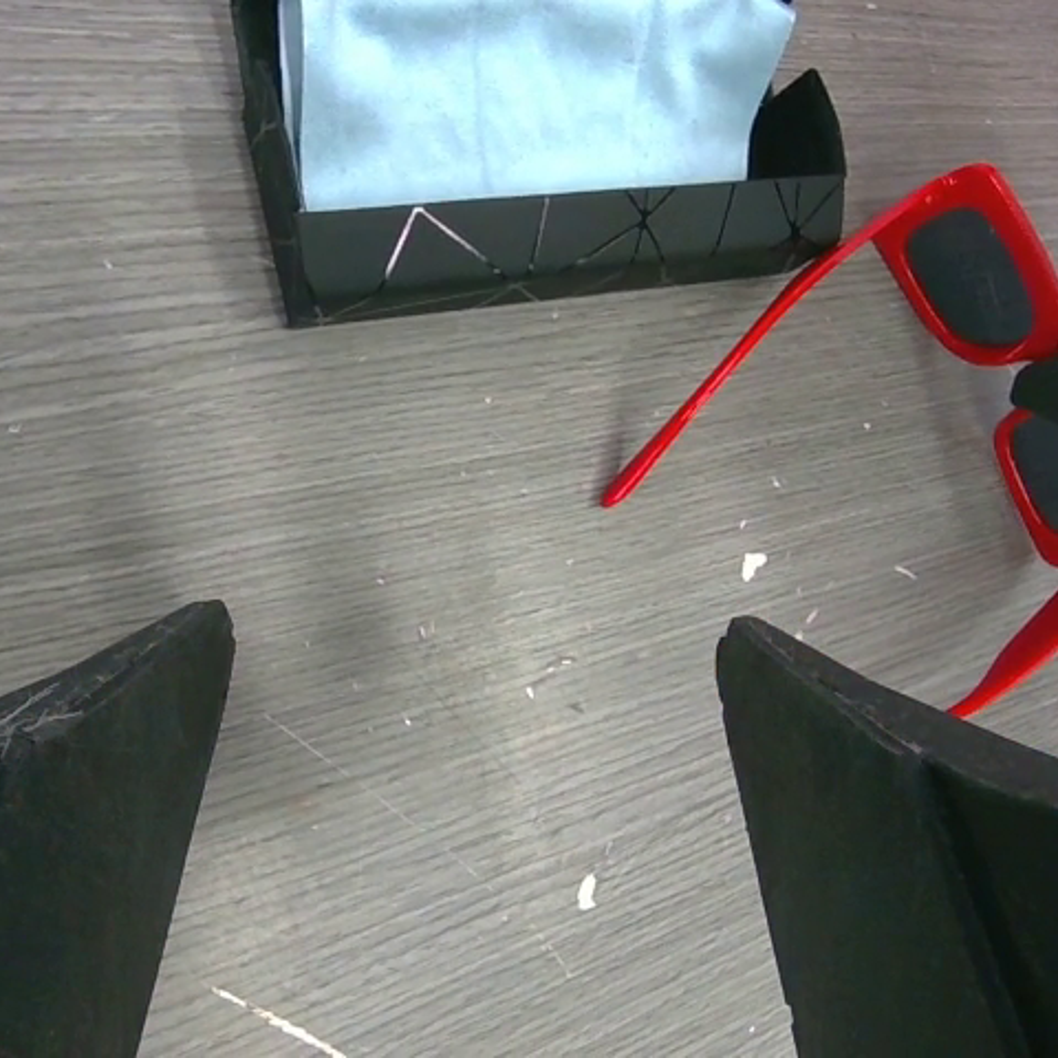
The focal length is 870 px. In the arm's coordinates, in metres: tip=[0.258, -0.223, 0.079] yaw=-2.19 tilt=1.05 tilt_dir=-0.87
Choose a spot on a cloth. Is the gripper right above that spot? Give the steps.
Cloth: pixel (419, 100)
Going straight down, the gripper lands at: (362, 630)
Offset right in the image ~ 0.005 m
Offset up in the image ~ 0.130 m
Image right, in the arm's axes = (cos(yaw), sin(yaw)) = (cos(-2.19), sin(-2.19)) = (-0.580, -0.814)
Image up, in the arm's axes = (-sin(yaw), cos(yaw)) = (0.814, -0.580)
Move = offset right * image right + offset up * image up = 0.005 * (-0.580, -0.814) + 0.130 * (0.814, -0.580) = (0.103, -0.079) m
Goal = tip + move = (0.258, -0.223) + (0.103, -0.079) = (0.361, -0.302) m
Length of the move = sqrt(0.103**2 + (-0.079)**2) = 0.130 m
Lined up (within 0.02 m)? 0.130 >= 0.02, so no
